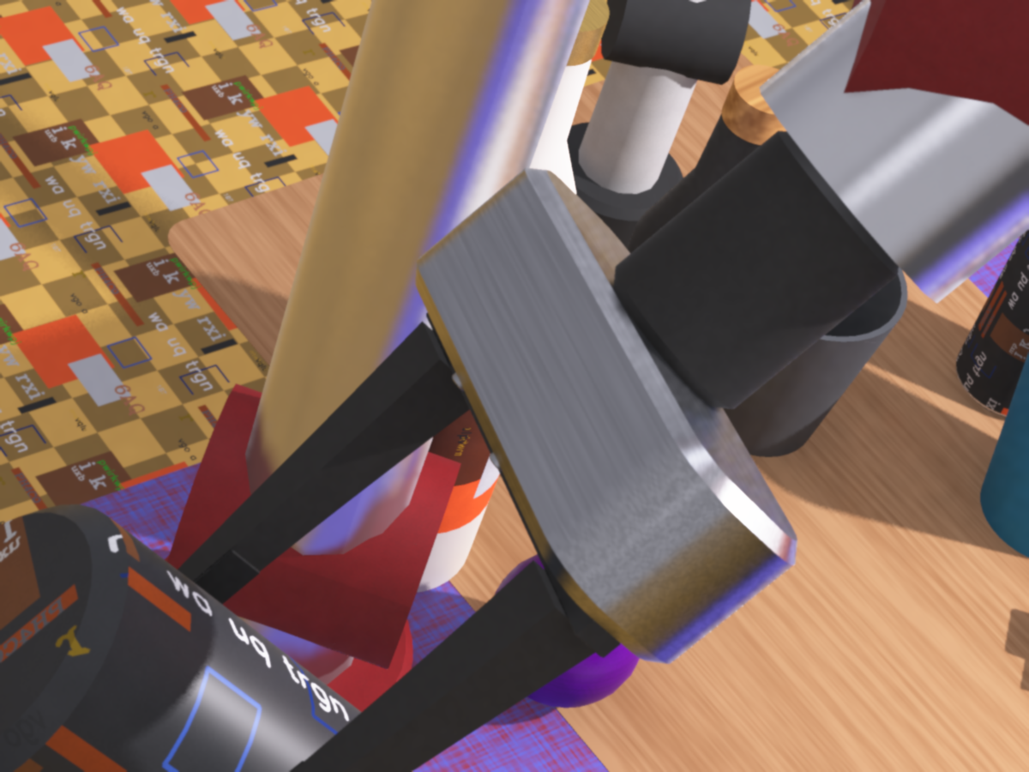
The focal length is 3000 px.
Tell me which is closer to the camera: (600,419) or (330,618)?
(600,419)

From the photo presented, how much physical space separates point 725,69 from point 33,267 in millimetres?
963

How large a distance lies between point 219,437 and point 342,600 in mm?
78

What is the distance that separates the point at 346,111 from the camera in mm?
982

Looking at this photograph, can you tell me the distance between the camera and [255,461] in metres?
1.120

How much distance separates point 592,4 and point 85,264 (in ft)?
3.927

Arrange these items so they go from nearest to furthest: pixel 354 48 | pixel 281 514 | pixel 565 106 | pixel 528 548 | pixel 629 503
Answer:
pixel 629 503 → pixel 281 514 → pixel 565 106 → pixel 528 548 → pixel 354 48

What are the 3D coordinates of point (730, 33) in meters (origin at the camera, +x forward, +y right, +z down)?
(1.380, 0.099, -0.162)

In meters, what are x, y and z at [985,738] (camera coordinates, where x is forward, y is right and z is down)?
(1.322, 0.208, 0.155)

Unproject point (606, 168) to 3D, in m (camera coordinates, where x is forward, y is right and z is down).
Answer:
(1.446, 0.044, -0.105)

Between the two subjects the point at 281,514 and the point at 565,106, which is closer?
the point at 281,514

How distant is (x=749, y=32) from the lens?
2663 millimetres

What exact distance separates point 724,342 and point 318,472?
125 millimetres

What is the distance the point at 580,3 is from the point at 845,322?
0.511 meters

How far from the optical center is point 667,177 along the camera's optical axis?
4.829 feet

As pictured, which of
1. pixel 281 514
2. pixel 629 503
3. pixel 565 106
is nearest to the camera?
pixel 629 503

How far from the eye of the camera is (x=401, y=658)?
48.13 inches

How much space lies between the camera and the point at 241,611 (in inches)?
45.47

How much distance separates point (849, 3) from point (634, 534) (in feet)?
6.965

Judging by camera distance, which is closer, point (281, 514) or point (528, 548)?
point (281, 514)

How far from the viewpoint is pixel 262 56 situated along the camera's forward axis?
97.22 inches

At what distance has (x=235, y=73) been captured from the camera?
2.446 meters

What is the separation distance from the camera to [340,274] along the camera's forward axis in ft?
3.337
